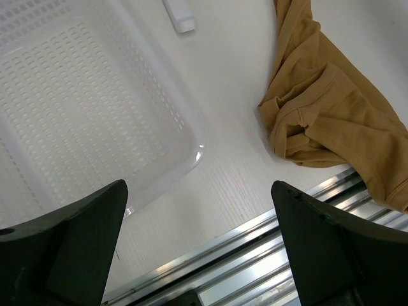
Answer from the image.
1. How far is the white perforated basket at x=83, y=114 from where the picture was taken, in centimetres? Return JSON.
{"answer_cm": 36.9}
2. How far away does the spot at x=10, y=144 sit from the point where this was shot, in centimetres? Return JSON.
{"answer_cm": 35.3}
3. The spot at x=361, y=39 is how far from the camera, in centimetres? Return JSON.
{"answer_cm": 42.3}
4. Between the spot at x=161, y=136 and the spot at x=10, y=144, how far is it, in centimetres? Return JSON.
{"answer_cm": 21.5}
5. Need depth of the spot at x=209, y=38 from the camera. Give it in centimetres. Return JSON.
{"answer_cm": 40.4}
